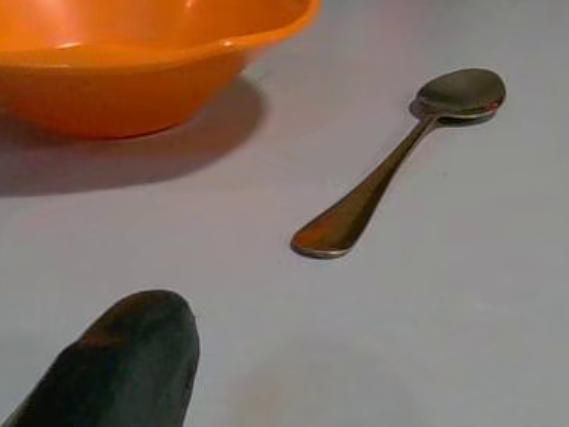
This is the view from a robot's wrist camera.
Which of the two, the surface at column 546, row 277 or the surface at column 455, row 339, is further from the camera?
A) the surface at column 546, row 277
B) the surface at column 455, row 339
A

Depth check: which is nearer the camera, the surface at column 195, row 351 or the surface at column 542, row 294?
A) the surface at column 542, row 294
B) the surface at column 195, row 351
B

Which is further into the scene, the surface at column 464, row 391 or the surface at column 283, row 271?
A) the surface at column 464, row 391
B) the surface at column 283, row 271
B

